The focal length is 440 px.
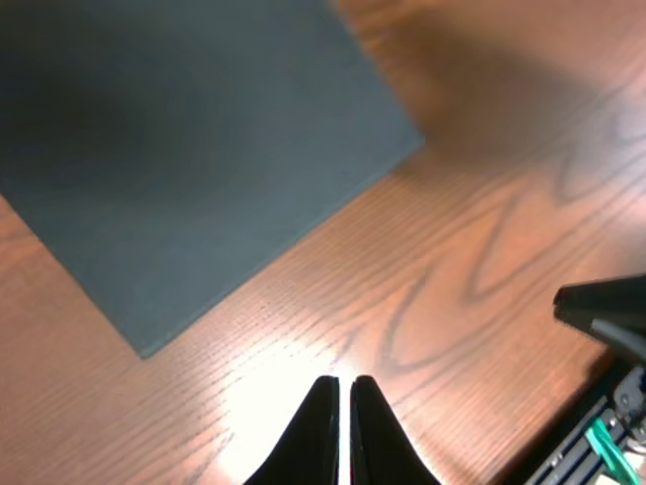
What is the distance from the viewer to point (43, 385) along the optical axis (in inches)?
11.31

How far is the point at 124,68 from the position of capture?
0.725 feet

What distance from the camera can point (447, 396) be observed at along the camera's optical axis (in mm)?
374

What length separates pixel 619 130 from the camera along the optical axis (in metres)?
0.434

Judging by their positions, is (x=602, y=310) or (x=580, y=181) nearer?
(x=602, y=310)

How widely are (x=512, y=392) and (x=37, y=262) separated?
0.394m

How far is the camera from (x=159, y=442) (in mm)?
307

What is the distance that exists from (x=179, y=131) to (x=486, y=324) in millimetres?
301

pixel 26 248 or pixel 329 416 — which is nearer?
pixel 329 416

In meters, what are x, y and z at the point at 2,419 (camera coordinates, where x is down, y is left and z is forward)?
(0.111, 0.201, 0.281)

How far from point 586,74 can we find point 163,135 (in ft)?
1.349

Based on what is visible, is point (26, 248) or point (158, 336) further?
point (26, 248)

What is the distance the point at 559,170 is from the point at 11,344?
0.463m

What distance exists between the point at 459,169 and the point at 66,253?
301mm

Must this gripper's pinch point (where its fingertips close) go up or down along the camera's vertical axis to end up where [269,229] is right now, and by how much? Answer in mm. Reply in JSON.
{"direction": "up", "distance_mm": 41}

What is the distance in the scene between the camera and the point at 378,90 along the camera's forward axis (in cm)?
25.7

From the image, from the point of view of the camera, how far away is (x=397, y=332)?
36.0cm

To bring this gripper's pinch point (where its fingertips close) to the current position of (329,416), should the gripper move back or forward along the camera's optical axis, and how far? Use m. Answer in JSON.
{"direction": "back", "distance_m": 0.022}

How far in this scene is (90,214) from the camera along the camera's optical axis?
8.51 inches

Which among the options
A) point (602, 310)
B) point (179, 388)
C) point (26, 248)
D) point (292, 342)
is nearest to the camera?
point (602, 310)

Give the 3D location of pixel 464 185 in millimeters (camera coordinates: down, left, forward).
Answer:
(-50, -125, 379)

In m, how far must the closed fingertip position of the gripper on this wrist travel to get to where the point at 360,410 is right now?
0.021

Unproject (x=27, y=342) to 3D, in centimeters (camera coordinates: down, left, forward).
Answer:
(6.4, 18.8, 28.5)

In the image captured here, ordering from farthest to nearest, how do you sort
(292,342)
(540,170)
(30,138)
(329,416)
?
(540,170)
(292,342)
(30,138)
(329,416)

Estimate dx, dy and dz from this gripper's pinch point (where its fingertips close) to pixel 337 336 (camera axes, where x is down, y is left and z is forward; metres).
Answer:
(0.040, -0.008, 0.250)

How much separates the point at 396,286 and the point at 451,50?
211 millimetres

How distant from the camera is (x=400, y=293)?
0.361 metres
